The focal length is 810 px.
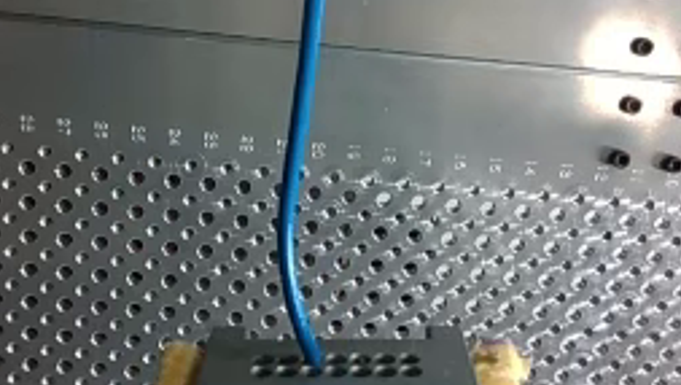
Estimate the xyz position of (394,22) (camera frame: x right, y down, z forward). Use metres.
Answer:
(0.029, -0.091, 0.446)

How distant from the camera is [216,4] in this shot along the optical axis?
1.446ft

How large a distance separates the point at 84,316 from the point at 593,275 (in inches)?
11.96

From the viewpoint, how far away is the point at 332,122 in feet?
1.50

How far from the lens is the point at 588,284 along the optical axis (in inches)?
19.03

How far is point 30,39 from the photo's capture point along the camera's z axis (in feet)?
1.45

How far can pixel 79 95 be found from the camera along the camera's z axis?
449mm

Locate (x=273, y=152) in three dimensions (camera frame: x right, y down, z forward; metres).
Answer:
(-0.038, -0.023, 0.459)

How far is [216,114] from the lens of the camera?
0.45m

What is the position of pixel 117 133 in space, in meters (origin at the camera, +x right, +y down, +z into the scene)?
(-0.125, -0.033, 0.455)

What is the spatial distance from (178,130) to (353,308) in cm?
14.6

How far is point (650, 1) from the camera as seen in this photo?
1.467 ft

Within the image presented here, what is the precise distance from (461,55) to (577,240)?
0.423 feet

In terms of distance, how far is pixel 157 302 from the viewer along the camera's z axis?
1.563 feet

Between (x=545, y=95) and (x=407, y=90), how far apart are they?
76 mm

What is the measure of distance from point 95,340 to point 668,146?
35.3 centimetres

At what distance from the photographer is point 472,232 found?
47.4cm

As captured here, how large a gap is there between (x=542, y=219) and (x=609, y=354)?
0.10m
